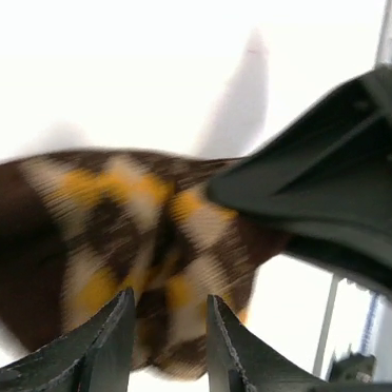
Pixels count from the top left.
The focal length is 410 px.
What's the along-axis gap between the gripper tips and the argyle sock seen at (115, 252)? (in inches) Looks like 0.6in.
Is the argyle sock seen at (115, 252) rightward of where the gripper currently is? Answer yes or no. No.
